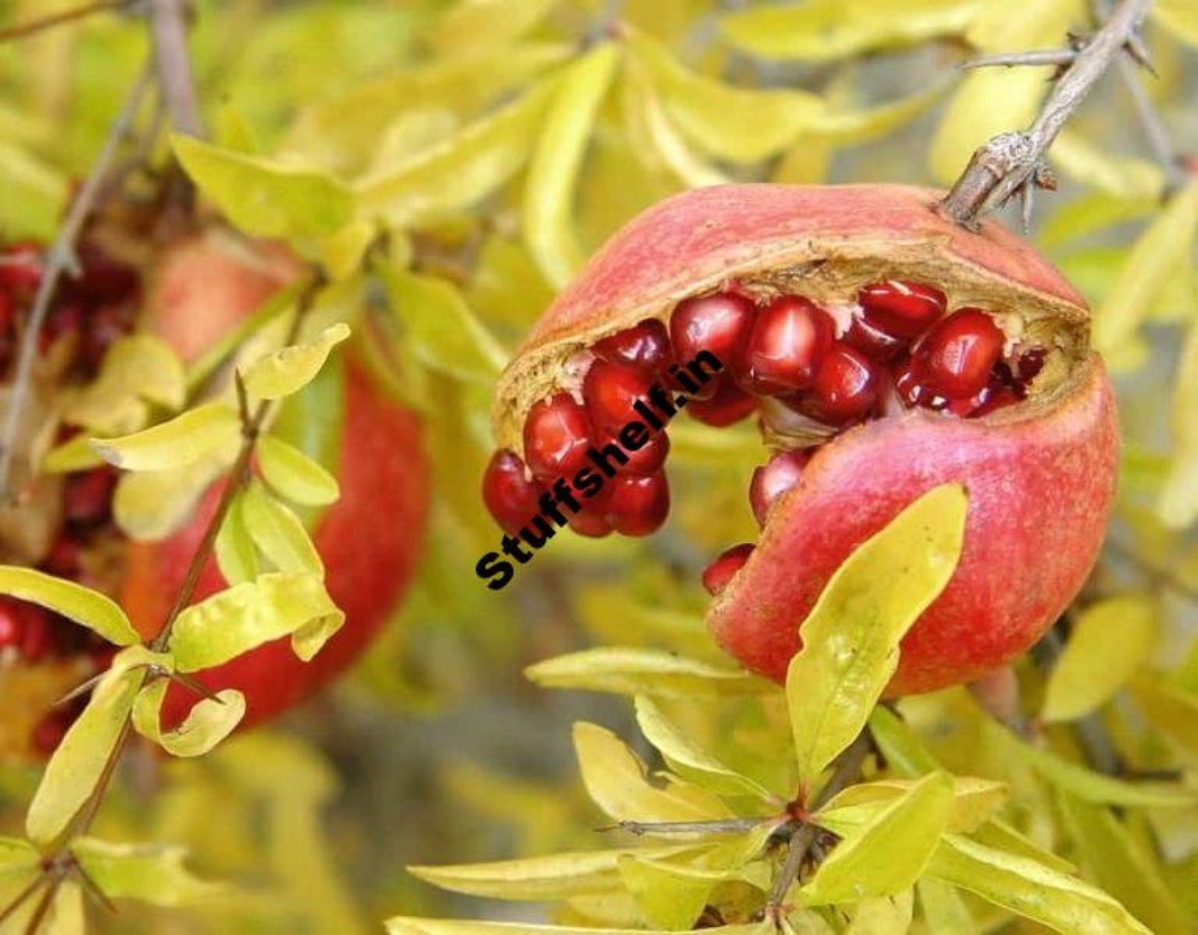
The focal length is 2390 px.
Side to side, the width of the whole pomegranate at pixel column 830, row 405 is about 8.2 cm.
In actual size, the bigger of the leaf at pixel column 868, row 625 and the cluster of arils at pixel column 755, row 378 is the cluster of arils.
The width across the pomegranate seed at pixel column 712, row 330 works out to 1.0 cm.
